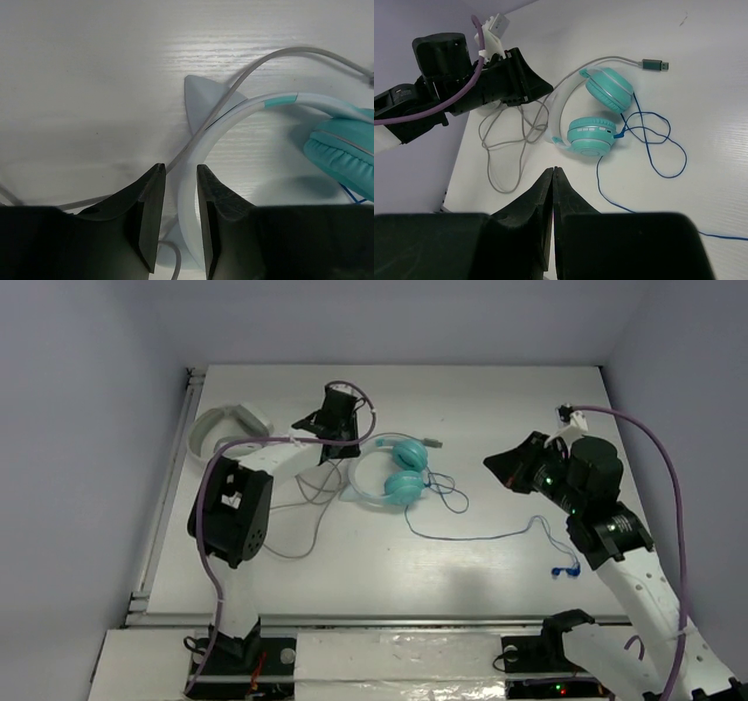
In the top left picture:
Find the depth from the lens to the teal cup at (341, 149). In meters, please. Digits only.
0.15
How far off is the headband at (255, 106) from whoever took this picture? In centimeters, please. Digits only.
17
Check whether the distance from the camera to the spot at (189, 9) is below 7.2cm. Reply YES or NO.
NO
